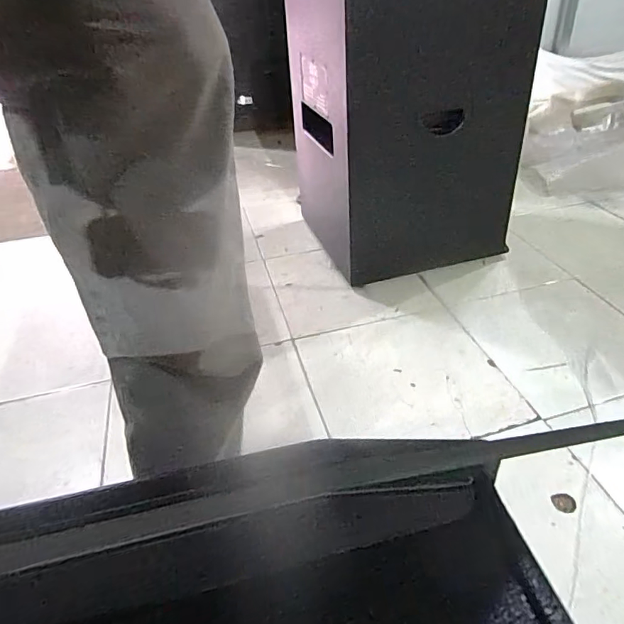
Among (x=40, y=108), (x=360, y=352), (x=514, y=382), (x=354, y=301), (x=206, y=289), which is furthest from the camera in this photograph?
(x=354, y=301)

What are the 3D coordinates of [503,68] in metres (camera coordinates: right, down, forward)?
(0.451, -0.572, 1.082)

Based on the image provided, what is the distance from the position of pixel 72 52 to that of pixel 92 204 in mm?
118

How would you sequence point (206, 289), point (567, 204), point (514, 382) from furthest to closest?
point (567, 204), point (514, 382), point (206, 289)

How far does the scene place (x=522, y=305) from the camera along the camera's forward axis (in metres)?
1.247

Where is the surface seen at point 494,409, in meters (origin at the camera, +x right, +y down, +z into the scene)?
(0.359, 0.189, 0.937)

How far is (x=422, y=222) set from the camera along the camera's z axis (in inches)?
48.23

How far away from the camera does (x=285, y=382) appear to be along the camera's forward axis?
105.6 cm

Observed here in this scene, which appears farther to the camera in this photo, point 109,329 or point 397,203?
point 397,203

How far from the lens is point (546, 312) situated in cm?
122.1

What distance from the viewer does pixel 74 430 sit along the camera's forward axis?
1.052 meters

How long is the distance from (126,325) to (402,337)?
0.785 meters

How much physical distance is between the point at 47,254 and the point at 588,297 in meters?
1.508

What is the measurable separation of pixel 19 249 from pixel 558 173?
6.161ft

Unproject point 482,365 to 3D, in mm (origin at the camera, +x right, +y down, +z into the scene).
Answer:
(376, 115, 1046)

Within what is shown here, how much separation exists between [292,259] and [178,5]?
108.0cm

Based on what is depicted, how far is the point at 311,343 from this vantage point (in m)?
1.155

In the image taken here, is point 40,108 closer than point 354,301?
Yes

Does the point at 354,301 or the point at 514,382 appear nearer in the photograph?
the point at 514,382

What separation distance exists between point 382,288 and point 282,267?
11.98 inches

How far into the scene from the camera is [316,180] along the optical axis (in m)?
1.382

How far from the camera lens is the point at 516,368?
1.028m

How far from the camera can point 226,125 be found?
43.3cm
